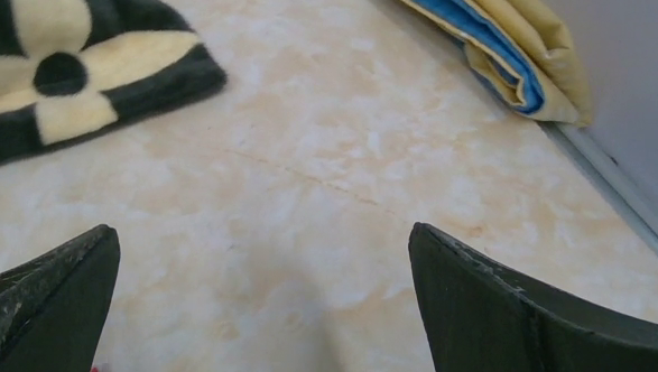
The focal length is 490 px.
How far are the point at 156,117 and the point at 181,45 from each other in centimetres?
5.1

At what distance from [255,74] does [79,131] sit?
0.105 meters

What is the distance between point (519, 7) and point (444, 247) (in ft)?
0.722

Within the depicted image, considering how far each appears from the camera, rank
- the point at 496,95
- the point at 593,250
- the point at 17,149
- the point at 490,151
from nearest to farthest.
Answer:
the point at 17,149 → the point at 593,250 → the point at 490,151 → the point at 496,95

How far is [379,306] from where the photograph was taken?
0.221 metres

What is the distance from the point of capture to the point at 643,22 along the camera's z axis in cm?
29.3

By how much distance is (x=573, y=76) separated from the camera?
0.968 feet

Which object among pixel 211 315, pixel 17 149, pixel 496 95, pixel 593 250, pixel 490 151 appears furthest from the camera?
pixel 496 95

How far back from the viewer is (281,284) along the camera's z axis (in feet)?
0.722

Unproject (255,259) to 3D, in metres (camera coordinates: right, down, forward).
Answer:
(-0.035, 0.034, 0.224)

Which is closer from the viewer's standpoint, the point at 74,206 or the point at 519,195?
the point at 74,206

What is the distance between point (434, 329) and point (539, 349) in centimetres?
5.1

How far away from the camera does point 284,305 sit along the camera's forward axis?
0.215 meters

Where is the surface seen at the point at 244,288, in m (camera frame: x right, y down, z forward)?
(-0.038, 0.046, 0.216)

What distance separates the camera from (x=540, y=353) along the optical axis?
8.3 centimetres

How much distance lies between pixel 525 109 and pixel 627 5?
91 millimetres

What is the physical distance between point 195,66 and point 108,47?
5.1 centimetres

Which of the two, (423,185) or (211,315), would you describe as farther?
(423,185)

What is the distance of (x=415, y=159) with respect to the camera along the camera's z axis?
27.0cm

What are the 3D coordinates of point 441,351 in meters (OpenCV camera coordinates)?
(0.028, 0.042, 0.129)

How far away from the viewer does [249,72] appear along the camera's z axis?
0.942ft

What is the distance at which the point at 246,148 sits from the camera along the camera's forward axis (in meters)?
0.257

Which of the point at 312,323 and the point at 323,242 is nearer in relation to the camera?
the point at 312,323
